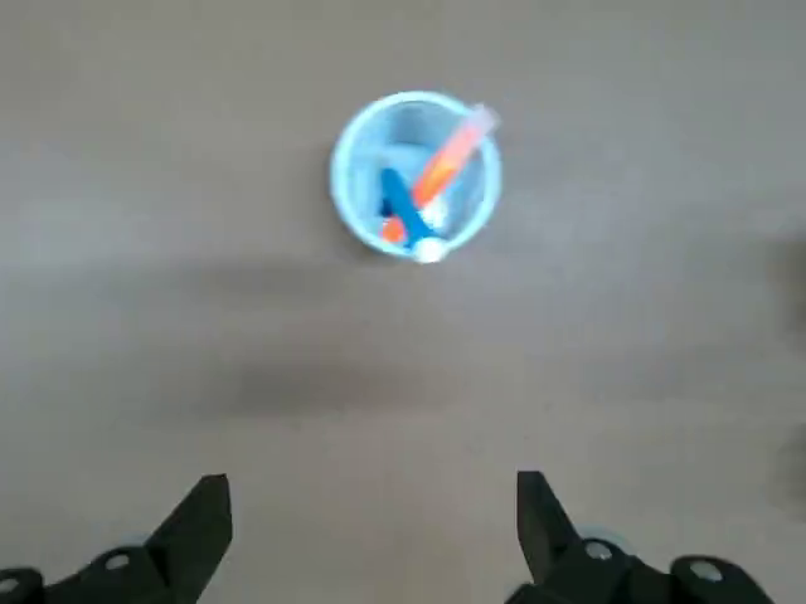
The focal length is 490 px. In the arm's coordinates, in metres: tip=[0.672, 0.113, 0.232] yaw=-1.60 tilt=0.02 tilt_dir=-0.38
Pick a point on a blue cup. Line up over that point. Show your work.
Blue cup: pixel (398, 131)
Going straight down, the gripper lands at: (392, 347)
Offset right in the image ≈ 0.007 m
Offset up in the image ≈ 0.146 m
Image right, in the arm's axes = (cos(yaw), sin(yaw)) = (cos(-1.60), sin(-1.60)) = (-0.029, -1.000)
Image up, in the arm's axes = (-sin(yaw), cos(yaw)) = (1.000, -0.029)
Move = offset right * image right + offset up * image up = 0.007 * (-0.029, -1.000) + 0.146 * (1.000, -0.029) = (0.146, -0.011) m
Target = tip + move = (0.672, 0.113) + (0.146, -0.011) = (0.818, 0.102) m
Length of the move = sqrt(0.146^2 + (-0.011)^2) = 0.146 m
Already lined up (within 0.02 m)? 0.146 >= 0.02, so no
